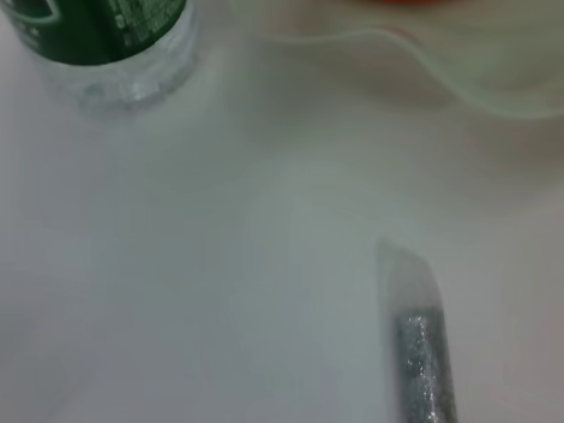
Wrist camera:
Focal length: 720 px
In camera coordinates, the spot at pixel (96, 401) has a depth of 21 cm.
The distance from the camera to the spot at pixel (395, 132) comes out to 24 cm.
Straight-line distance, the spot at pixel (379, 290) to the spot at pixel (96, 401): 9 cm.
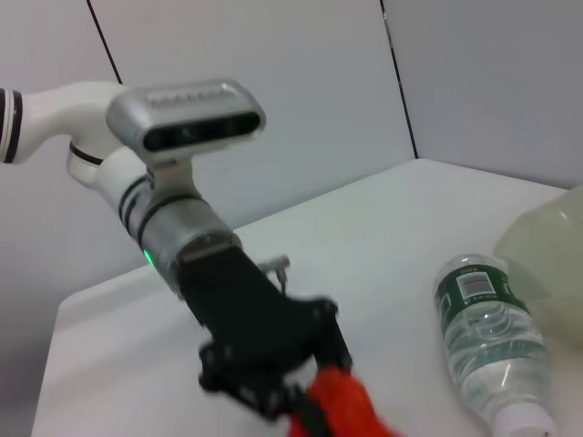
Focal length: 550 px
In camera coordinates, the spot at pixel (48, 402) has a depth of 52 cm.
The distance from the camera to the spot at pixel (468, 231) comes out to 60 cm.
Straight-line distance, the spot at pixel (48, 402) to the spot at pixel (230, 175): 42 cm.
